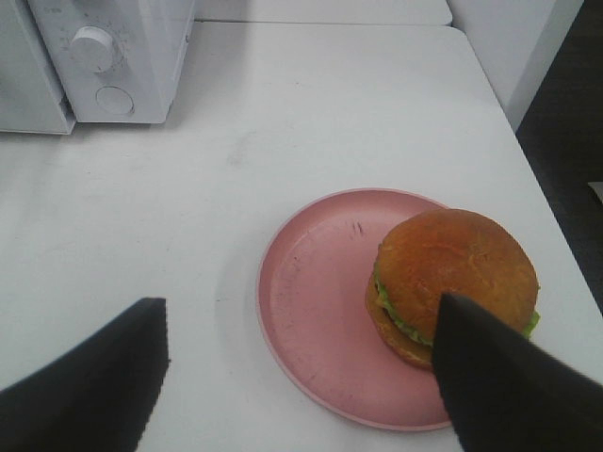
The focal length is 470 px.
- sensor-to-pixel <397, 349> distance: 35.0 centimeters.
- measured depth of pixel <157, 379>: 11.2 centimeters.
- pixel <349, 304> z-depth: 39.0 centimeters.
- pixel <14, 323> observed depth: 37.6 centimeters.
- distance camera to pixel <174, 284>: 40.3 centimeters.
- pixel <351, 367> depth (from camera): 35.7 centimeters.
